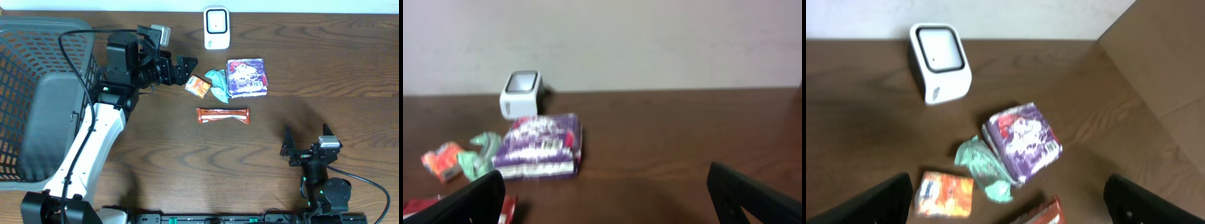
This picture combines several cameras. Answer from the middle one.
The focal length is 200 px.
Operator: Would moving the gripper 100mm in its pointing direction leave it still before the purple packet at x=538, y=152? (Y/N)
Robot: Y
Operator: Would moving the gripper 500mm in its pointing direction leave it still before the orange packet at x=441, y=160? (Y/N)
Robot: N
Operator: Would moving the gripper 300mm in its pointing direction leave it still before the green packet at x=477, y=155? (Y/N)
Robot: N
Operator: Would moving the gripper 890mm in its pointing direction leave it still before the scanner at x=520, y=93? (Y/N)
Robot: N
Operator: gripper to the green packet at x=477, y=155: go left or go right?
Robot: left
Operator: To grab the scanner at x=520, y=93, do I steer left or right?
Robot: left
